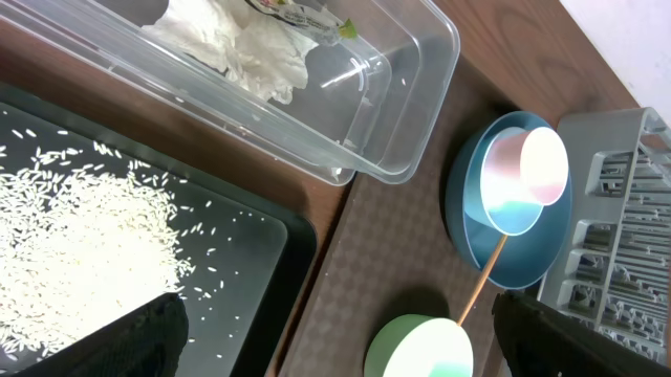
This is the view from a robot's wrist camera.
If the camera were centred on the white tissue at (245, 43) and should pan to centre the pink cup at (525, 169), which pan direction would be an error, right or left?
left
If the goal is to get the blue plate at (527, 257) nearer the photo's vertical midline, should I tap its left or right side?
right
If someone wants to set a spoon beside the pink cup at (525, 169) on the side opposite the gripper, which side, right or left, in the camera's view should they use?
right
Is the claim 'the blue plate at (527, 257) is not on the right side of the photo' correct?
no
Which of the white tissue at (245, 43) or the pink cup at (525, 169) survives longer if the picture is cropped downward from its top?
the pink cup
